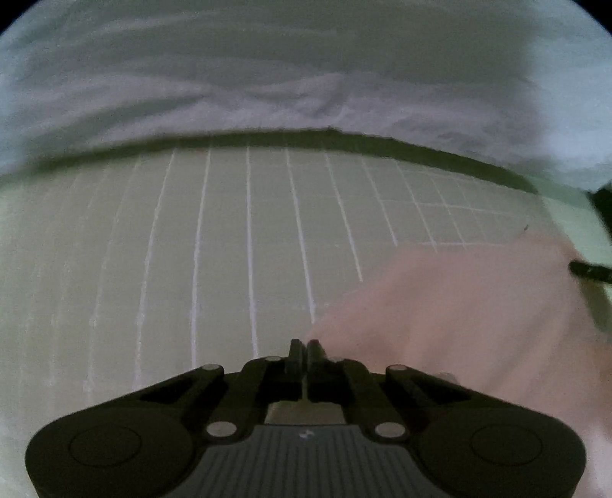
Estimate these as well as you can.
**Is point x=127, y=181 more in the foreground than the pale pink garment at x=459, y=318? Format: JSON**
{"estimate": false}

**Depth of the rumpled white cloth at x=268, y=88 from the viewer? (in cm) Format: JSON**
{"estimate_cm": 22.2}

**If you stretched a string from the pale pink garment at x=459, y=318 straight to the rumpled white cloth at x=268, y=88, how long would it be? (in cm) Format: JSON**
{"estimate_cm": 24.8}

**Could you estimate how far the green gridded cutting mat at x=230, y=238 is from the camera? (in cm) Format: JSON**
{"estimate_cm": 18.5}

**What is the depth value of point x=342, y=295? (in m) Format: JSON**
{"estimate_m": 0.172}

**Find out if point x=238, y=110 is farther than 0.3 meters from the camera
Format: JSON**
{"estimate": false}

